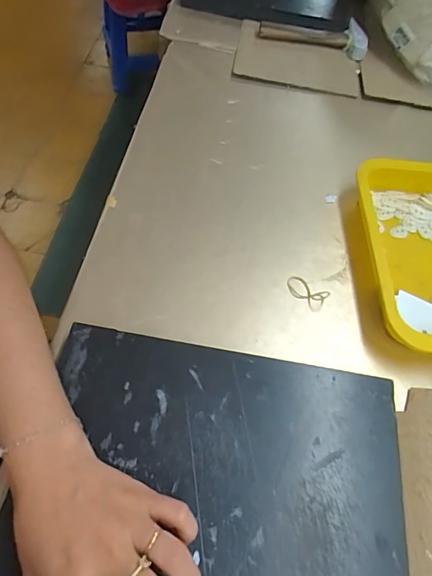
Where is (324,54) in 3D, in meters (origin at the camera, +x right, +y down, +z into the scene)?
(0.189, -0.405, 0.697)

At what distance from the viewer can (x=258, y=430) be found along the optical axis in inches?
14.03

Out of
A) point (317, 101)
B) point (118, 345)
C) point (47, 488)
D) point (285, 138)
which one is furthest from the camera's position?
point (317, 101)

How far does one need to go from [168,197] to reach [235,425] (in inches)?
11.66

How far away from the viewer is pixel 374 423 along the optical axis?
366 millimetres

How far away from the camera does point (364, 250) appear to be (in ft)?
1.627

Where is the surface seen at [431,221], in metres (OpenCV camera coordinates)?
(0.270, -0.084, 0.510)

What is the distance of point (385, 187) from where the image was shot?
0.522 metres

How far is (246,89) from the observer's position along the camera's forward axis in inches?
24.81

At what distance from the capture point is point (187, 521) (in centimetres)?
28.5

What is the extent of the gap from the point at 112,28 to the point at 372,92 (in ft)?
4.616

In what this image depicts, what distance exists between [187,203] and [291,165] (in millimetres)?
153

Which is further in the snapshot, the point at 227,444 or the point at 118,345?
the point at 118,345

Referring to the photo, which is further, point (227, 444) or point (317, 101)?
point (317, 101)

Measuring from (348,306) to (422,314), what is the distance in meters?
0.081

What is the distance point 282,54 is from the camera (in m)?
0.674

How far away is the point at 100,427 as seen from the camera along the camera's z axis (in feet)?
1.142

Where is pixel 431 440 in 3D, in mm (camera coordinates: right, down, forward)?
(193, 136, 374)

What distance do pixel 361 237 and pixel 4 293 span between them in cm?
39.2

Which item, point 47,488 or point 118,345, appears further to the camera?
point 118,345

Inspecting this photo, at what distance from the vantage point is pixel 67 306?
0.416 m

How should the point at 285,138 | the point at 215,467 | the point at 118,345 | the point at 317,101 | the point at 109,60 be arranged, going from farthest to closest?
the point at 109,60 → the point at 317,101 → the point at 285,138 → the point at 118,345 → the point at 215,467

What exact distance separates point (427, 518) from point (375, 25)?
72.6cm
